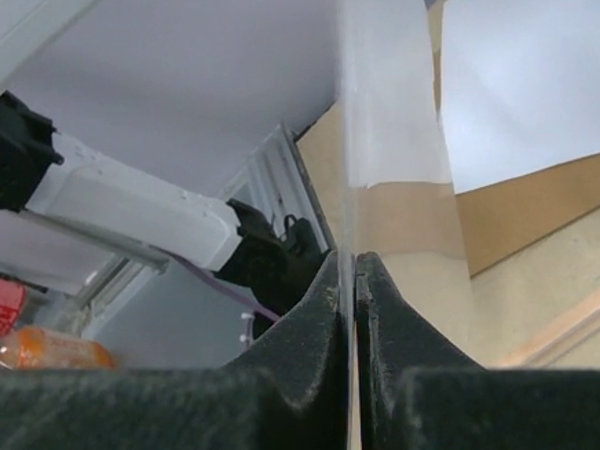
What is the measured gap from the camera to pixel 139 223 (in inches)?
22.23

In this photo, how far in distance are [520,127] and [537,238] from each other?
0.128 meters

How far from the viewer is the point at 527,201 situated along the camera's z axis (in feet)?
1.822

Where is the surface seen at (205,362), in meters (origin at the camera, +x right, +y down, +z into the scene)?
(-0.122, 0.181, 0.814)

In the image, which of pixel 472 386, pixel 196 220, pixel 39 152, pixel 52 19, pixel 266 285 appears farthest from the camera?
pixel 266 285

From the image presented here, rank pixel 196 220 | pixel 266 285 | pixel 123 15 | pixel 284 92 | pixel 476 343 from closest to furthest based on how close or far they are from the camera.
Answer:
pixel 476 343 → pixel 196 220 → pixel 266 285 → pixel 123 15 → pixel 284 92

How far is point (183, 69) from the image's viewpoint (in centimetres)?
81.6

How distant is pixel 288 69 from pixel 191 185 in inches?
9.69

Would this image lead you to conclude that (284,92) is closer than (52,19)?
No

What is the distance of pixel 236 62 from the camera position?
82.5 cm

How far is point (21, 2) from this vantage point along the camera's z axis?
1.407 feet

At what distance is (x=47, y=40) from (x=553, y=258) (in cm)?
44.8

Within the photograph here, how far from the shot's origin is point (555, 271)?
51.3cm

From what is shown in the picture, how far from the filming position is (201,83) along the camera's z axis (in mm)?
837

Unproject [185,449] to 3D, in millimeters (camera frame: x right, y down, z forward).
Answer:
(-6, 12, 33)

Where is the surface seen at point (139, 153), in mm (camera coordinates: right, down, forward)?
(-231, -106, 895)

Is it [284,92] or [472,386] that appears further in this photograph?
[284,92]

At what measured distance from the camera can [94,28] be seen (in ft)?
2.473

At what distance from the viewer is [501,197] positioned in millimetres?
579

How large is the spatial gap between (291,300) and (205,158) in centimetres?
33.9

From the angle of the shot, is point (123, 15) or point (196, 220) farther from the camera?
point (123, 15)

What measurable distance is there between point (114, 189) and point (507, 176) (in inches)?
14.60

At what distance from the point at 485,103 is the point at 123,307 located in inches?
26.75
